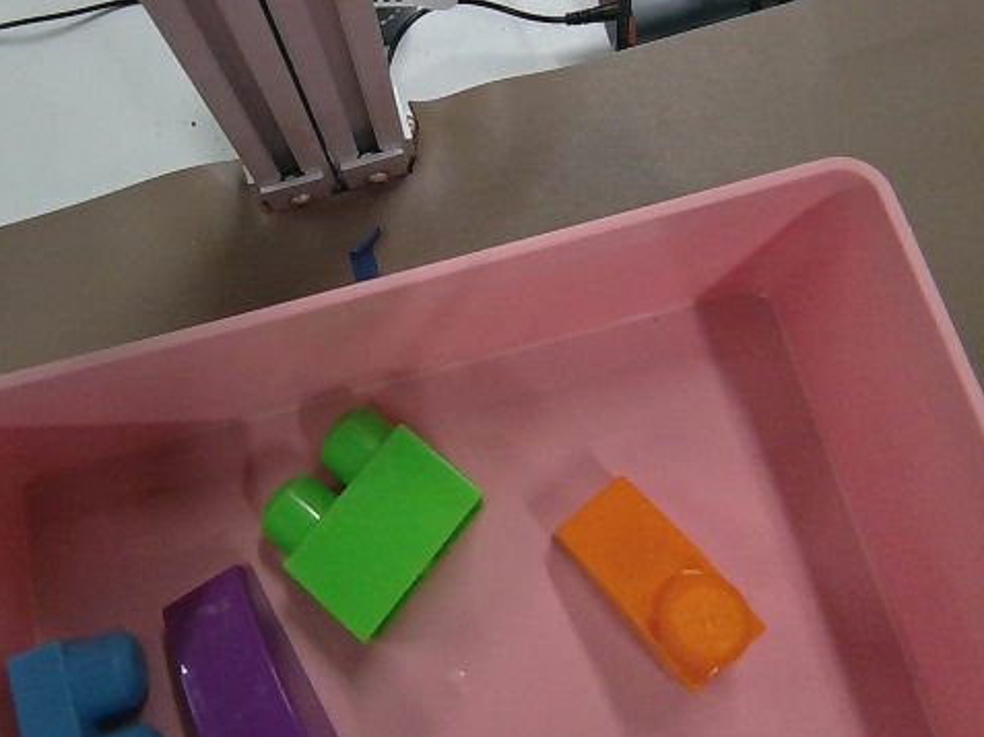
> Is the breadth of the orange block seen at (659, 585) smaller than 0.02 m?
No.
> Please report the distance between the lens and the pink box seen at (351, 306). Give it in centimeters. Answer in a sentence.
The pink box seen at (351, 306) is at a depth of 29.2 cm.
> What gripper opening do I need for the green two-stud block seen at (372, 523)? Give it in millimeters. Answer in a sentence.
The span of the green two-stud block seen at (372, 523) from edge to edge is 66 mm.
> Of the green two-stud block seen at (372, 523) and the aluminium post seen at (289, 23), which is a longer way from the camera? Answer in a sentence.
Of the green two-stud block seen at (372, 523) and the aluminium post seen at (289, 23), the more distant from the viewpoint is the green two-stud block.
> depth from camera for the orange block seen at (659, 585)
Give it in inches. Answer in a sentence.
Along the camera's viewing axis, the orange block seen at (659, 585) is 12.1 in out.
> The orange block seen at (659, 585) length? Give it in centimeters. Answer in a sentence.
The span of the orange block seen at (659, 585) along its longest direction is 7.0 cm.
